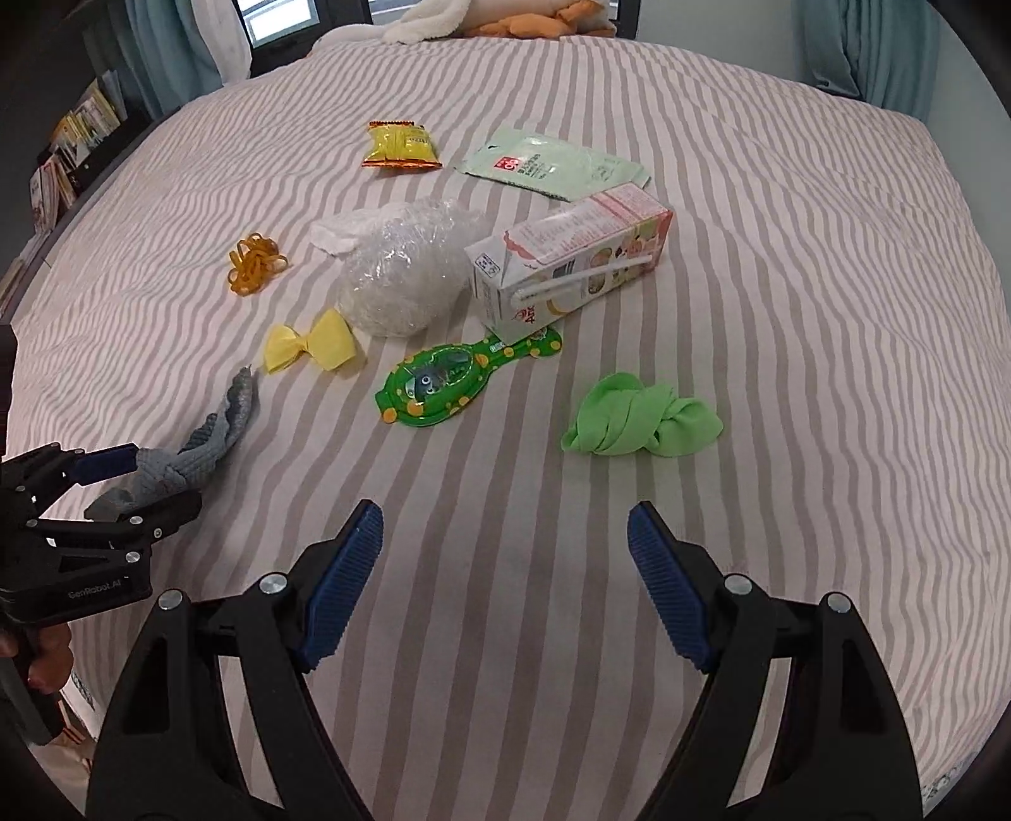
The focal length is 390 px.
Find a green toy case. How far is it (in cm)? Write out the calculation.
Pixel: (455, 379)
Edge pixels: (379, 412), (554, 327)
Apparent span = √((554 − 379)² + (412 − 327)²) = 195 px
True span ≈ 10.7 cm
Depth = focal length × true span / apparent span = 390 × 10.7 / 195 = 21.4 cm
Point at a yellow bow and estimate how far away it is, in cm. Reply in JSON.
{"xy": [310, 345], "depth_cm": 21.1}
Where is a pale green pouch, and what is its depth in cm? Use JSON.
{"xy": [556, 165], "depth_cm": 26.7}
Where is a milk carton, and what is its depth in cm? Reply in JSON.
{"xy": [569, 266], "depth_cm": 18.2}
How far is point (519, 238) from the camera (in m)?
0.182
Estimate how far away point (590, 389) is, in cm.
19.8
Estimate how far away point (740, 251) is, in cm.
23.0
